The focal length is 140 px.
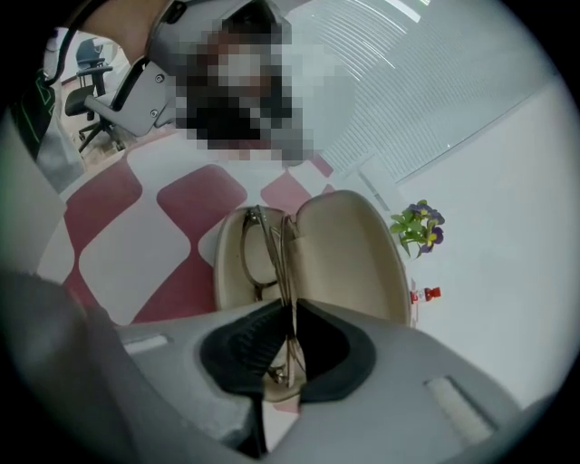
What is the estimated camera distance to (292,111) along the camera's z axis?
0.077 m

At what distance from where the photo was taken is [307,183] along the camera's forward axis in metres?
0.234

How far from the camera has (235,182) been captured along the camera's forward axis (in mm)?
151

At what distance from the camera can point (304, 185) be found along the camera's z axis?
0.739ft

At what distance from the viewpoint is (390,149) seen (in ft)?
1.706

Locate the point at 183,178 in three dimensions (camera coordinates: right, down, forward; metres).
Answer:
(-0.113, -0.057, 0.116)

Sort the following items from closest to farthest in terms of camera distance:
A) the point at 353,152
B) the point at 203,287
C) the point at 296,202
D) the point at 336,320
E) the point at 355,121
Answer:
the point at 336,320 < the point at 203,287 < the point at 296,202 < the point at 355,121 < the point at 353,152

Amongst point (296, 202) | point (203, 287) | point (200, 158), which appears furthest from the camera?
point (296, 202)

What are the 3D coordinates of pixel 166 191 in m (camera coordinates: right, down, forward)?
(-0.120, -0.039, 0.102)

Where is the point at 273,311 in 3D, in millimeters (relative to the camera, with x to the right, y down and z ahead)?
(-13, 55, 87)

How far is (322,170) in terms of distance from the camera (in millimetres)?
290

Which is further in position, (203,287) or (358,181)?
(358,181)

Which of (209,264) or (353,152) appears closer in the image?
(209,264)

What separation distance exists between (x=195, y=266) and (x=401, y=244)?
1.015 feet

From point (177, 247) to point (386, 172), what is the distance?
0.787 m

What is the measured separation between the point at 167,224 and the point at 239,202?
2.97 inches

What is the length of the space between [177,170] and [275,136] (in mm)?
112

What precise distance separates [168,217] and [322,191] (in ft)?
0.773

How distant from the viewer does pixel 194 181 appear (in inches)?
4.81

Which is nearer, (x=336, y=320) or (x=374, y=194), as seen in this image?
(x=336, y=320)

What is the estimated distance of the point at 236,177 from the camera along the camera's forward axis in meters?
0.155

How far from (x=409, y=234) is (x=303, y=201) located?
19.1 centimetres

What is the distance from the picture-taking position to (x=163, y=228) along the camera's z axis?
92mm
